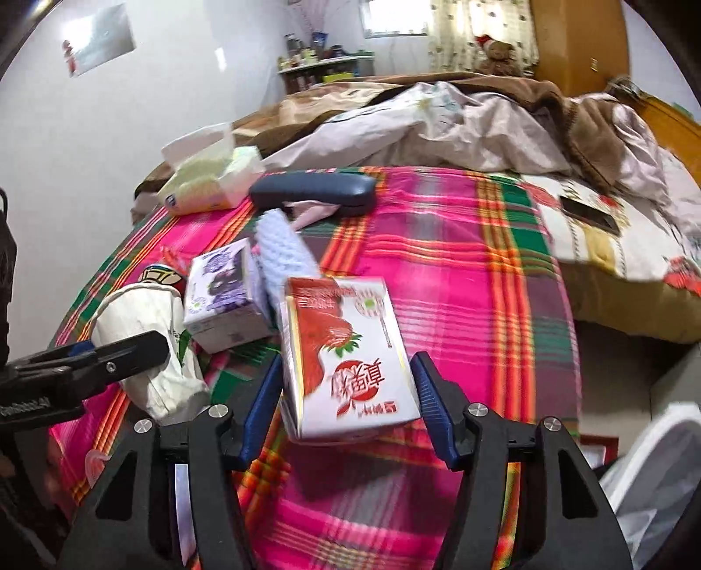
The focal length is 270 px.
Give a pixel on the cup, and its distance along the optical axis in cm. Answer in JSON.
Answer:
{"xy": [139, 313], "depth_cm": 12.8}

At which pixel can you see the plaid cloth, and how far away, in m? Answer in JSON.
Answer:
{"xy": [460, 285], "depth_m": 0.175}

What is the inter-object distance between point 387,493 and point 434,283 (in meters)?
0.134

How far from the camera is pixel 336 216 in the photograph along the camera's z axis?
0.248 m

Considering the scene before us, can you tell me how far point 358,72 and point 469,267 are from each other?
7.285ft

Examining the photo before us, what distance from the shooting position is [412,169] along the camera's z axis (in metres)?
0.285

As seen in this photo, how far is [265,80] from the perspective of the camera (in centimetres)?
159.5

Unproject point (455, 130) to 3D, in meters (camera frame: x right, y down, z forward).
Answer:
(0.229, -0.329, 0.448)

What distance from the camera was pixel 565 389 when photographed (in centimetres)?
11.2

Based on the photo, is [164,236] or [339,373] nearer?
[339,373]

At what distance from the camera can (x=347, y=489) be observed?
10.6 centimetres

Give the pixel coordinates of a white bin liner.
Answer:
(647,482)

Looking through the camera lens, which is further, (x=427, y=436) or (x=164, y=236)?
(x=164, y=236)

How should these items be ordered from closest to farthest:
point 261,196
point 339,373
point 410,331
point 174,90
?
point 339,373 < point 410,331 < point 261,196 < point 174,90

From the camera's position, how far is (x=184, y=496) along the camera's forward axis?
105 mm

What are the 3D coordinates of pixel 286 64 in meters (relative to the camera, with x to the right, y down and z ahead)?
(-0.481, -1.926, 1.653)

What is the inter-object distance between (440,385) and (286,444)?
0.294 ft

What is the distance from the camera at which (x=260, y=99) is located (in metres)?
1.632

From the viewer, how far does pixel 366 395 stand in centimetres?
9.3

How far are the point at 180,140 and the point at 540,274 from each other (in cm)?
42.4

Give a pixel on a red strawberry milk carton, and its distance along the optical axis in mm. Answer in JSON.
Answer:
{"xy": [347, 351], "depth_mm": 104}
